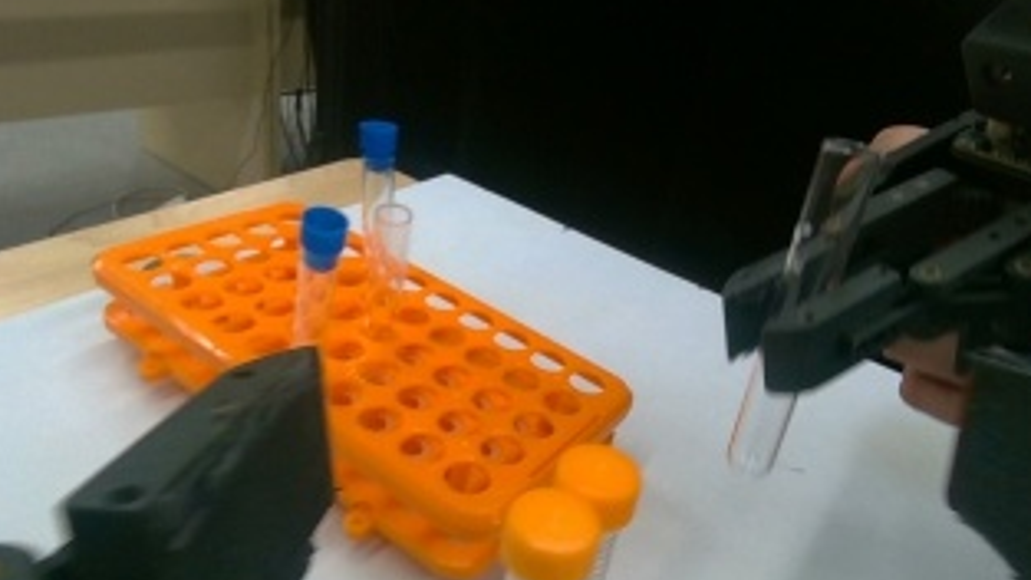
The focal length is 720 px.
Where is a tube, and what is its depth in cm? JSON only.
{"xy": [851, 163], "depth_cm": 17.0}
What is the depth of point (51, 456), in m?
0.299
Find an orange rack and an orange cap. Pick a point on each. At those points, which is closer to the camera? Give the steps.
Orange rack: at (462, 397), depth ≈ 30.9 cm
Orange cap: at (555, 525), depth ≈ 15.1 cm
Compare the depths: 15.1 < 30.9
Closer: orange cap
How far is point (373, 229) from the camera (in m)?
0.292
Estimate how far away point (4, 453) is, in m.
0.296
